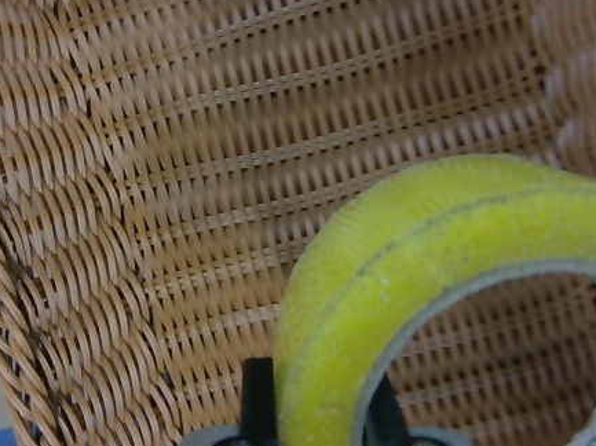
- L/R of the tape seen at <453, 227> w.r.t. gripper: right
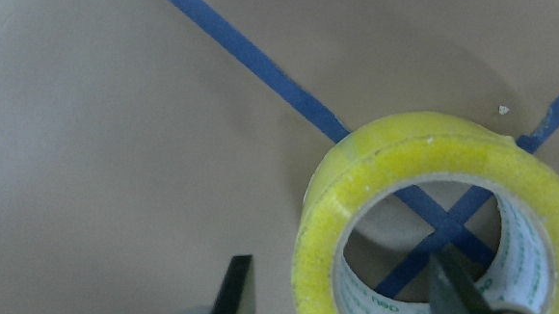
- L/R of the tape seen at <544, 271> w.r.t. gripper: right
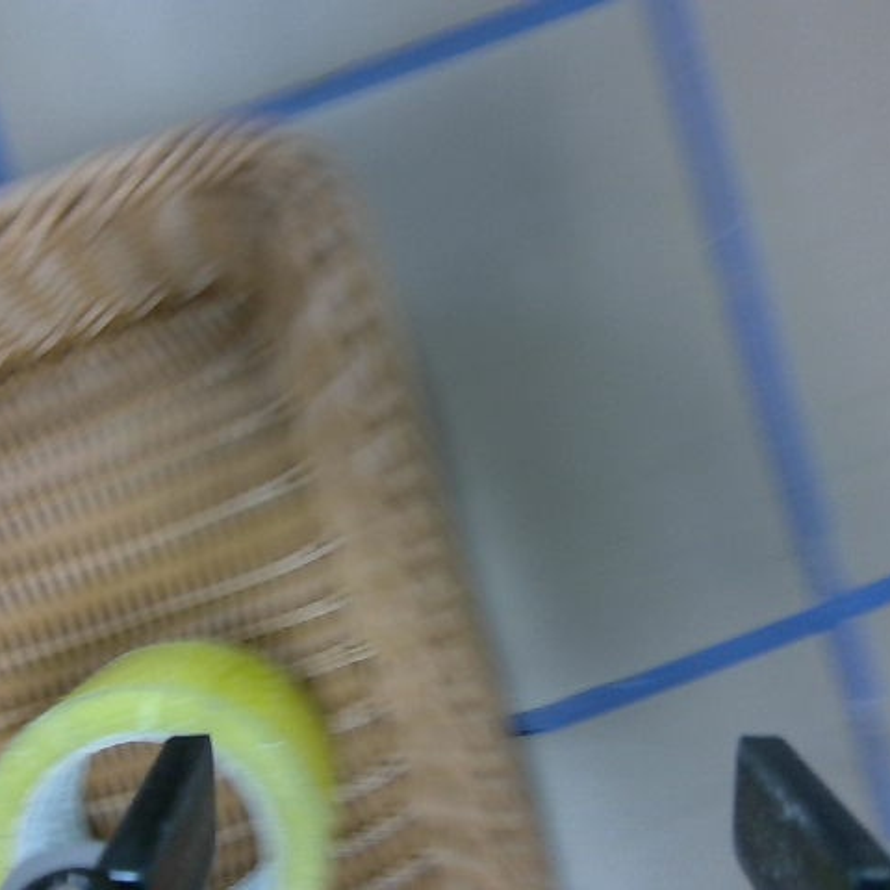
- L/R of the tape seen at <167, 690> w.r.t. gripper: left
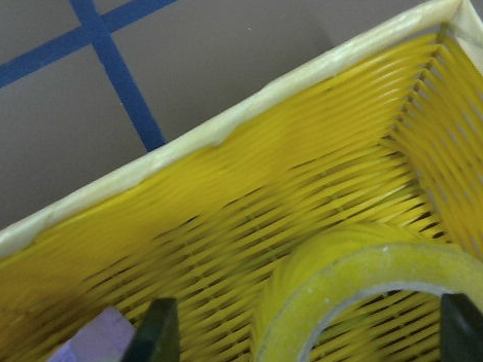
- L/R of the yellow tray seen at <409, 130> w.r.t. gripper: right
